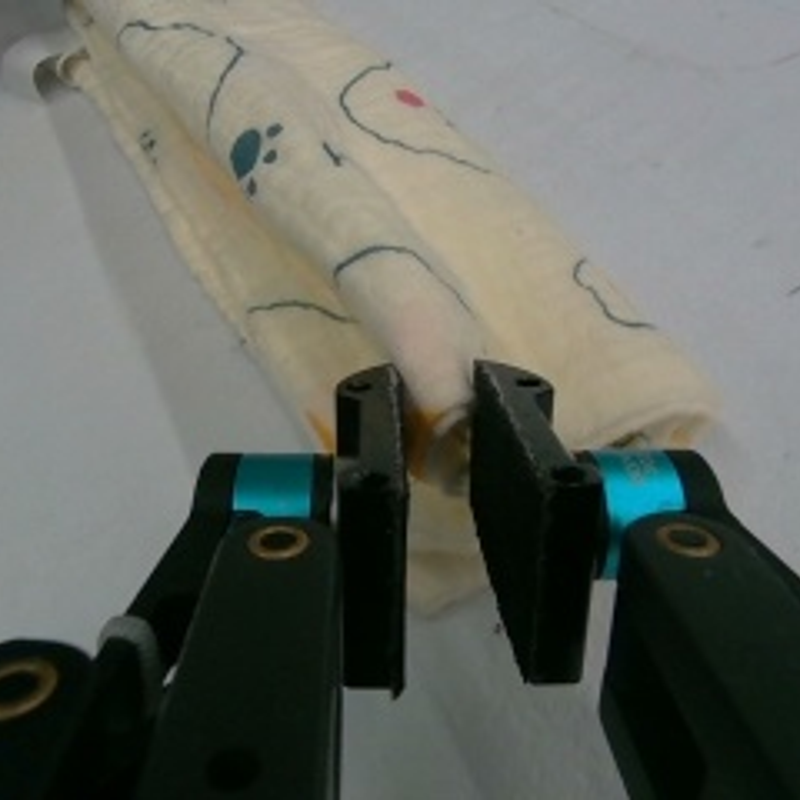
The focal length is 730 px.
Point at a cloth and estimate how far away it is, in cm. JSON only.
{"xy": [371, 251], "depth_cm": 13.7}
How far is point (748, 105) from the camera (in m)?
0.182
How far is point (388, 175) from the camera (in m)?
0.165
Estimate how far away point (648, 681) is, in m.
0.065
